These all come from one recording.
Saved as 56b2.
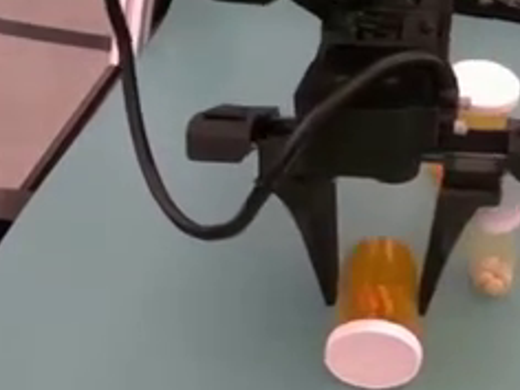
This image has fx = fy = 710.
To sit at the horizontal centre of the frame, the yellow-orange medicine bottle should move left.
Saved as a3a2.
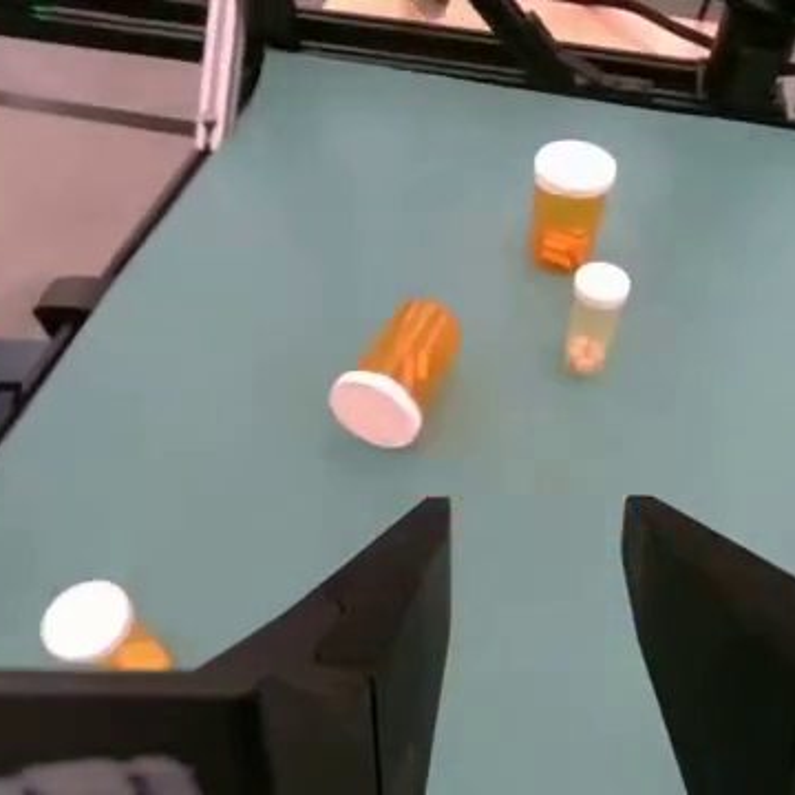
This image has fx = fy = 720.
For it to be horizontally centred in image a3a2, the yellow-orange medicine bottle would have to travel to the left.
